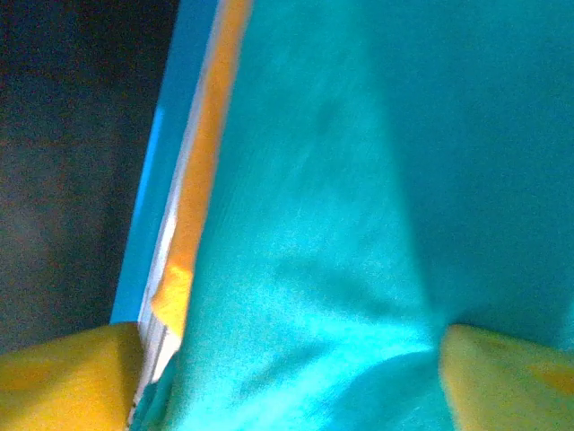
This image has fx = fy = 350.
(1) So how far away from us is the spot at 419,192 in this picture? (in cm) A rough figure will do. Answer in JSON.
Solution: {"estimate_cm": 9}
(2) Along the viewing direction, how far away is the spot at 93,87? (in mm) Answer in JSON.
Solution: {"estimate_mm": 216}
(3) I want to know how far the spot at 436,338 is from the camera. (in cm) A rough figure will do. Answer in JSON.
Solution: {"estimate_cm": 9}
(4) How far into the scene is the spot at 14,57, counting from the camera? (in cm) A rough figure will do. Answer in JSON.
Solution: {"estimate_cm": 17}
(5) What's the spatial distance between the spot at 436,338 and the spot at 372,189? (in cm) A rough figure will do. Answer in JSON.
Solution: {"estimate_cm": 4}
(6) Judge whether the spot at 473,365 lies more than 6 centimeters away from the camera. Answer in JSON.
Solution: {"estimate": true}
